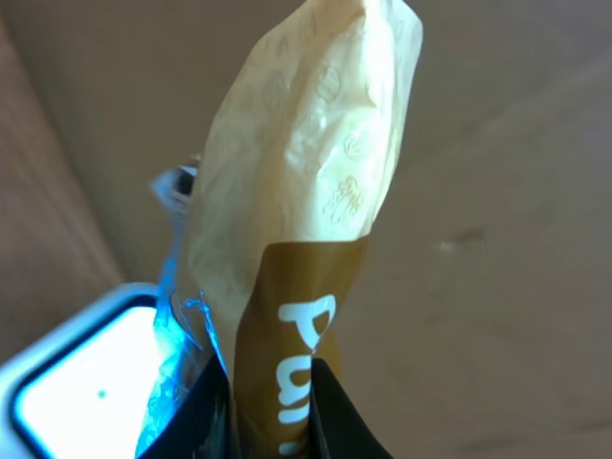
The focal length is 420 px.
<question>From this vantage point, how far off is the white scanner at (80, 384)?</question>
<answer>~0.184 metres</answer>
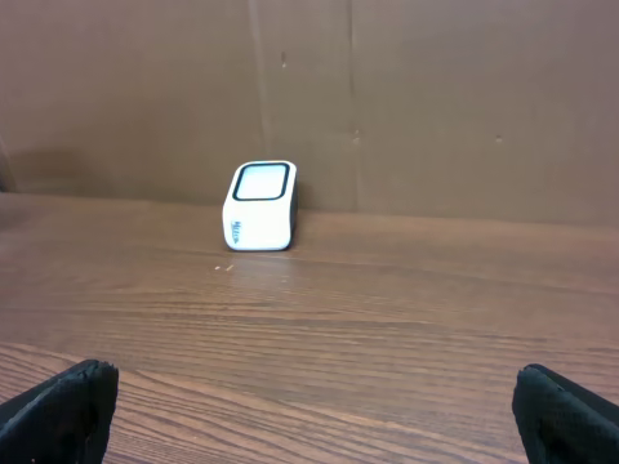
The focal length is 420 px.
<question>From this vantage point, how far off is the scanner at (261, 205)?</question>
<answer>~0.544 metres</answer>
